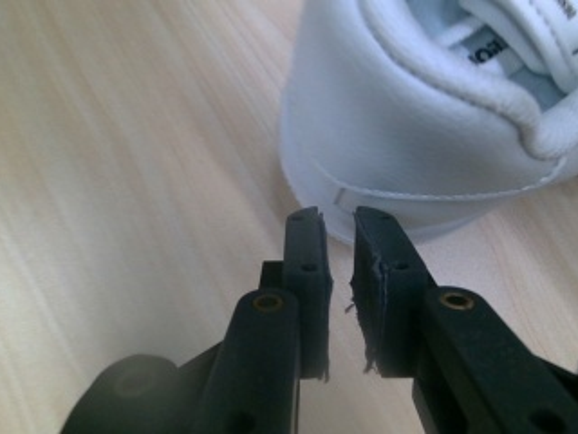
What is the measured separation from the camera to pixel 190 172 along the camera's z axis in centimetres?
17.8

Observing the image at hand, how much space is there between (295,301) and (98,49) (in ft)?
0.570

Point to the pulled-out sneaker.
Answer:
[425, 109]

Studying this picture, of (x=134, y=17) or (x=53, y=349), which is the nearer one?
(x=53, y=349)

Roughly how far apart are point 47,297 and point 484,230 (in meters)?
0.194

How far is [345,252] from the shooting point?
0.171 meters

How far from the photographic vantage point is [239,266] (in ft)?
0.563

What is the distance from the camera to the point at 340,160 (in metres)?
0.123

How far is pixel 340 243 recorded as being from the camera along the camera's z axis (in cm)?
17.1

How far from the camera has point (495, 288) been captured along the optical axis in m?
0.168

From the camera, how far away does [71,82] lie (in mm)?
185

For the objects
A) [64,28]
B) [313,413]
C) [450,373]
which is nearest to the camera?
[450,373]

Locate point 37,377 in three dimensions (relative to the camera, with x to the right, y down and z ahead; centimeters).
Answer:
(-10.6, 6.7, 16.7)

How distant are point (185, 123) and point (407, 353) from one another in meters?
0.143

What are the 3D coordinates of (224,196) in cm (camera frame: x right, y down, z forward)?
(-2.8, -0.9, 17.6)

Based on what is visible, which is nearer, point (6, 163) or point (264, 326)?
point (264, 326)

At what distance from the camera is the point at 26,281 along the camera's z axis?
0.173m

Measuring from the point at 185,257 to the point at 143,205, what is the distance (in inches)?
1.19
